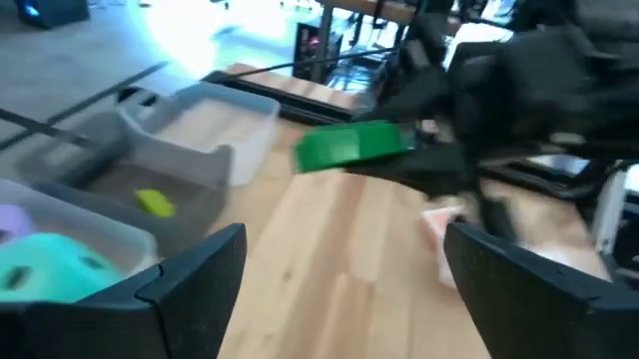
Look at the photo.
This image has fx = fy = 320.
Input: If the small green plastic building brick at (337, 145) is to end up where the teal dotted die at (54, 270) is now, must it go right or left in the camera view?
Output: left
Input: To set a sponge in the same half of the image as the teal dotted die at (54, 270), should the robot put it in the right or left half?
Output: left
